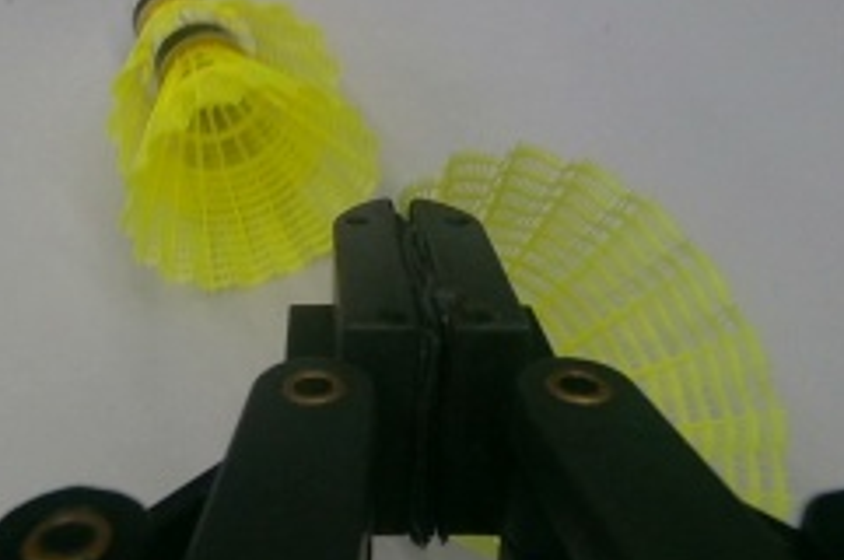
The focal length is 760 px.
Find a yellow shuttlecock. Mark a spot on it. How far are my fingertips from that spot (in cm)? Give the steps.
Where the fingertips would meet: pixel (398, 257), depth ≈ 11.2 cm
Yellow shuttlecock: pixel (243, 138), depth ≈ 22.1 cm
Ahead = object depth − fingertip depth = 22.1 − 11.2 = 10.9 cm
Right of the fingertips ≈ -3.6 cm
Down from the fingertips ≈ -2.8 cm
Total distance = √(ahead² + right² + down²) = √(10.9² + (-3.6)² + (-2.8)²) = 11.8 cm
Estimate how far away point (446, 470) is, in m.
0.082
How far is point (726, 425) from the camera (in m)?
0.181
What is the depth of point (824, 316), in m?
0.197
